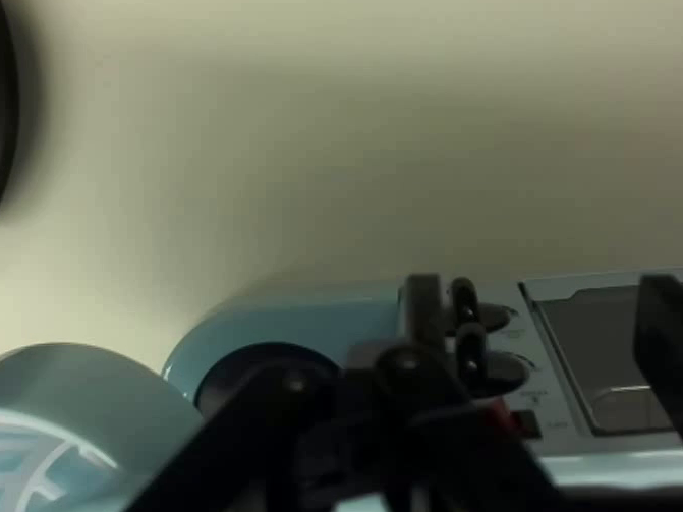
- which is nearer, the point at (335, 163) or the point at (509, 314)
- The point at (509, 314)
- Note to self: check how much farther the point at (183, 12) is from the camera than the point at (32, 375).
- Approximately 111 millimetres
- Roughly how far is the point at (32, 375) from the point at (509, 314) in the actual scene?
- Approximately 182 millimetres
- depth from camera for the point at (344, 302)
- Approximately 401 millimetres
